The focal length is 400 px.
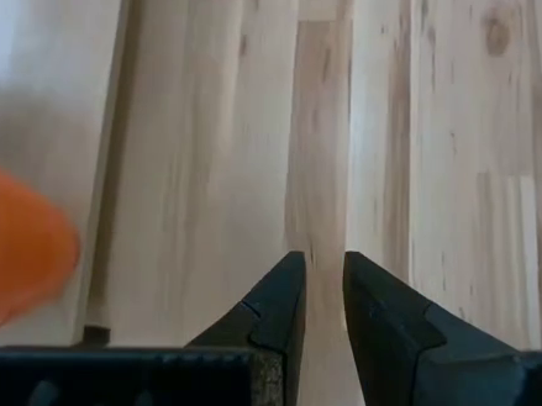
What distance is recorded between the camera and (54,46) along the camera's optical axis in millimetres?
274

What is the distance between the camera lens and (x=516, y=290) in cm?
26.0

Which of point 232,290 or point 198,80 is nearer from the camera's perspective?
point 232,290

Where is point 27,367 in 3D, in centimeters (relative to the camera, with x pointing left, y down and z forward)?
(2.2, 1.5, 3.7)

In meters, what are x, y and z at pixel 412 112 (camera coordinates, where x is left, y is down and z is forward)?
(-0.105, -0.066, 0.288)

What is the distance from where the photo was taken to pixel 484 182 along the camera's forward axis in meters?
0.274

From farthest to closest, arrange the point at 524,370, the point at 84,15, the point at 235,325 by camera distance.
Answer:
1. the point at 84,15
2. the point at 235,325
3. the point at 524,370

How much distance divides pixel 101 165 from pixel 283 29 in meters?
0.169

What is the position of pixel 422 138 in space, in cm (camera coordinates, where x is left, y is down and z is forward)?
(-11.0, -4.7, 28.4)

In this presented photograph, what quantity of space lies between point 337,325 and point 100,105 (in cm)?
21.2

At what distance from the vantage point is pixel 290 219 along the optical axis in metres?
0.283

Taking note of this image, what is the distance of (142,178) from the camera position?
0.299 metres

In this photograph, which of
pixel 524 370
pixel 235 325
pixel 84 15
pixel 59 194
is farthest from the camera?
pixel 84 15

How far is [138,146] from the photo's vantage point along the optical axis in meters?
0.304

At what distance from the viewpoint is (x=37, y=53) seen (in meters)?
0.274

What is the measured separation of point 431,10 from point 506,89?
8.4cm

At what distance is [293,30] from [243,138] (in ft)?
0.312

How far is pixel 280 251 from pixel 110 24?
192mm

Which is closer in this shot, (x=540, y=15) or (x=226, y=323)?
(x=226, y=323)

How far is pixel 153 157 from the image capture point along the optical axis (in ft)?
0.987

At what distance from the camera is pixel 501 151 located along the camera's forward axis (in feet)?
0.909

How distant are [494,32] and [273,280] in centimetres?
30.5

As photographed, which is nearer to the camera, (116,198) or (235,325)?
(235,325)
